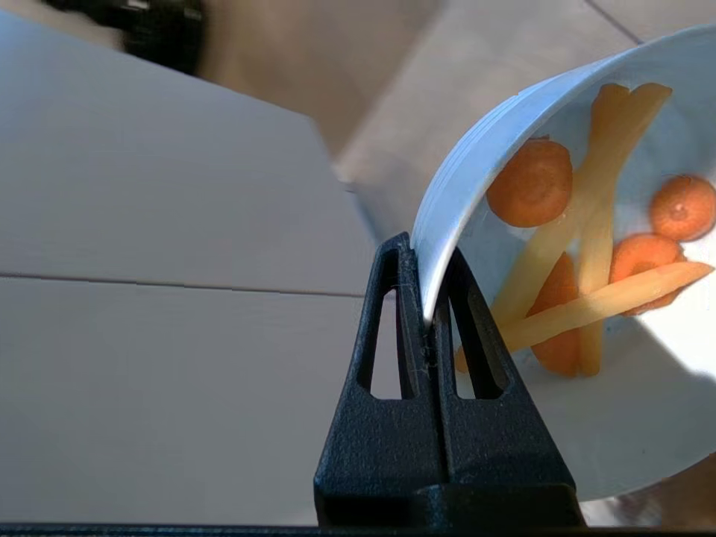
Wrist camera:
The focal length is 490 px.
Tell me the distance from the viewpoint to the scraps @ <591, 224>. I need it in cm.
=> 13.5 cm
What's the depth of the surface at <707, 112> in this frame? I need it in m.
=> 0.124 m
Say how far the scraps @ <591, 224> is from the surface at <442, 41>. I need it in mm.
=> 638 mm
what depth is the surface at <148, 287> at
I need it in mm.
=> 386 mm
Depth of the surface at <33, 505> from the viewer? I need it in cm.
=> 25.9 cm
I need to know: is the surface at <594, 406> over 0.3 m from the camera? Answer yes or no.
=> No
